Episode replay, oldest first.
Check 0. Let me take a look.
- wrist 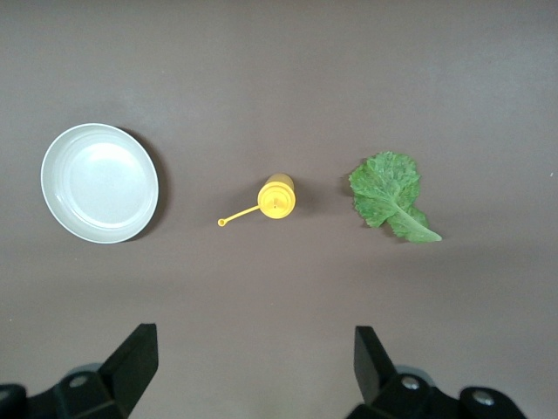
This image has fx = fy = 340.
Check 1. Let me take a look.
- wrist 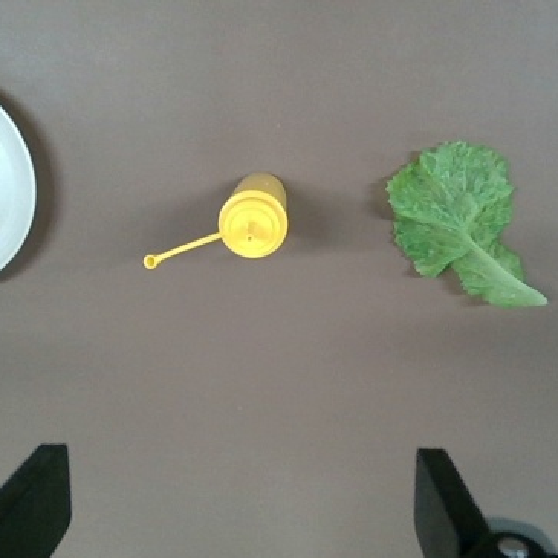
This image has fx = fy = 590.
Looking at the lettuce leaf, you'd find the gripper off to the left in this shot.
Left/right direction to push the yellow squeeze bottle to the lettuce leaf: right.
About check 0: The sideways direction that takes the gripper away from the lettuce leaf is left.
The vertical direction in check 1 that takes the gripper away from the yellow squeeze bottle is down.
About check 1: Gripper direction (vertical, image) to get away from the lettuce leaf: down.
